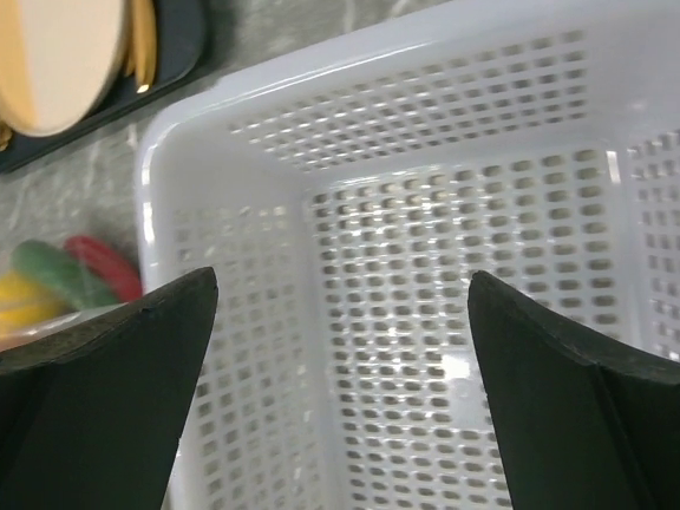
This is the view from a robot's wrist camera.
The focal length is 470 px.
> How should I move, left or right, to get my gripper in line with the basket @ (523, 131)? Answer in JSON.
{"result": "right"}
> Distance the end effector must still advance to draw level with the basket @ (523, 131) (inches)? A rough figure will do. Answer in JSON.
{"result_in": 4}
